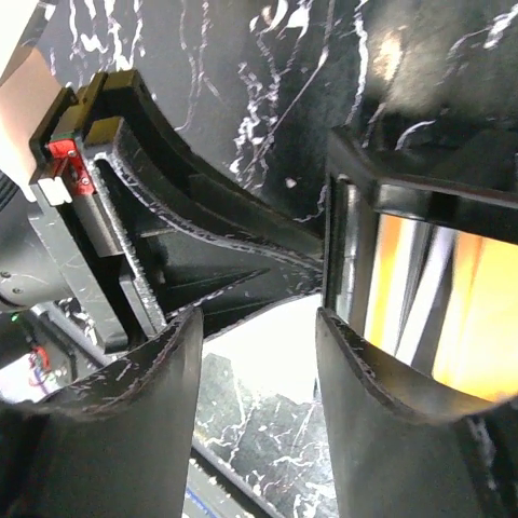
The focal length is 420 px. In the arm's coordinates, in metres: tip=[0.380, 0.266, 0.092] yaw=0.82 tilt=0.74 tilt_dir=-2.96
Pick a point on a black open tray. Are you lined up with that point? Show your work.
Black open tray: pixel (346, 242)
Going straight down, the gripper lands at: (360, 243)
Error right in the picture ≈ 0.013 m (as if seen from straight overhead; perspective puts the point's pixel left of the landing spot)
Error up in the picture ≈ 0.019 m
Picture right, in the arm's axes = (cos(yaw), sin(yaw)) = (cos(0.82), sin(0.82)) = (0.682, 0.731)
Picture up, in the arm's axes = (-sin(yaw), cos(yaw)) = (-0.731, 0.682)
Move = error right · picture right + error up · picture up = 0.013 · (0.682, 0.731) + 0.019 · (-0.731, 0.682) = (-0.005, 0.022) m
Goal = tip + move = (0.380, 0.266) + (-0.005, 0.022) = (0.375, 0.288) m
Distance to move = √((-0.005)² + 0.022²) = 0.023 m
Lined up (within 0.02 m)? 0.023 ≥ 0.02, so no
